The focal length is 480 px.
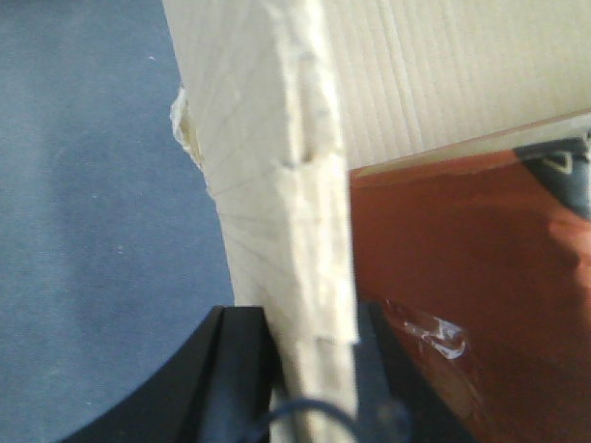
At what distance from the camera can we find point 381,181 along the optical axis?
18.9 centimetres

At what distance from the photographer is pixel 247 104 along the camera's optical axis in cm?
9.7

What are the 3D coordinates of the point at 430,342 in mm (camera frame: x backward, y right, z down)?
(-198, 55, 49)

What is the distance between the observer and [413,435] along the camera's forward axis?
2.57 inches

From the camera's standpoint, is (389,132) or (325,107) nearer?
(325,107)

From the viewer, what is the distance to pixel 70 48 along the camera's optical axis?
0.579 m

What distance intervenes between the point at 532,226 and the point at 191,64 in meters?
0.115

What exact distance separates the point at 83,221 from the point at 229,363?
1.564 feet

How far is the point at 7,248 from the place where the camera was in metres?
0.483

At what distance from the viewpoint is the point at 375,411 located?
7.2cm

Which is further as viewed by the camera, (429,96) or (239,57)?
(429,96)

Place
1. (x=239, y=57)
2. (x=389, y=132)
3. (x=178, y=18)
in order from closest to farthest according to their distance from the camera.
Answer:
(x=239, y=57)
(x=178, y=18)
(x=389, y=132)

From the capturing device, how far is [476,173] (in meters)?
0.137

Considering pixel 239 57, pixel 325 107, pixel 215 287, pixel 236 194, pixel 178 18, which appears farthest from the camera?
pixel 215 287

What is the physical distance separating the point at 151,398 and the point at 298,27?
0.061 metres

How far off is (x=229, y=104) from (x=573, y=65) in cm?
24.8

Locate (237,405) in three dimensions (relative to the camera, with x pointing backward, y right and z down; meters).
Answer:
(-0.081, -0.010, 0.031)

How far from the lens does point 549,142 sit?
0.112m

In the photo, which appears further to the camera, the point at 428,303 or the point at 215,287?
the point at 215,287

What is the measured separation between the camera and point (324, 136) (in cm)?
7.4

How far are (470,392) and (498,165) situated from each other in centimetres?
10.5

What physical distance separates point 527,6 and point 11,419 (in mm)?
523

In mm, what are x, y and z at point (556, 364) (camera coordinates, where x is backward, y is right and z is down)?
(-141, 75, 41)
